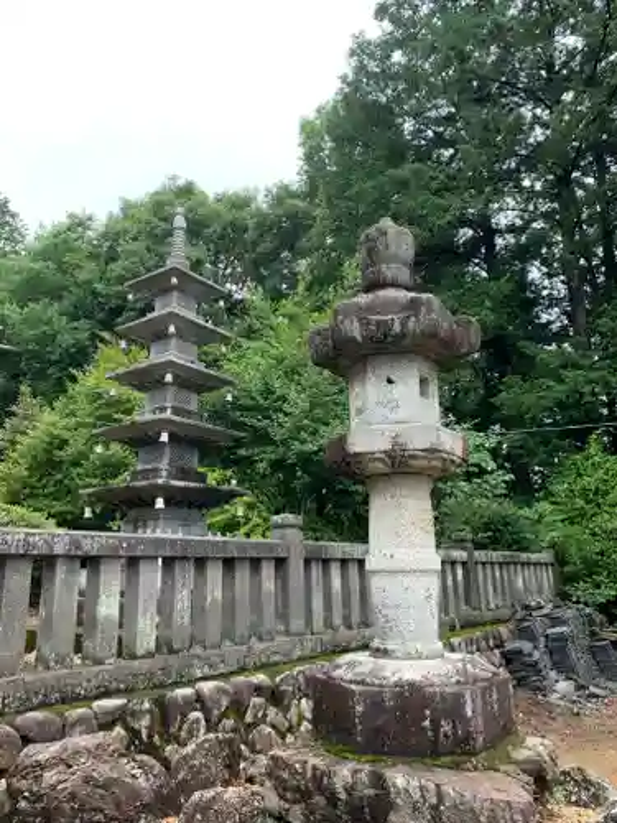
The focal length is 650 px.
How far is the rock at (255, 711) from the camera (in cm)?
393.9
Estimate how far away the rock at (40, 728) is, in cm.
290.2
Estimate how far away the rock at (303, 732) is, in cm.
416.2
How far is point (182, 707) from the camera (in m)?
3.47
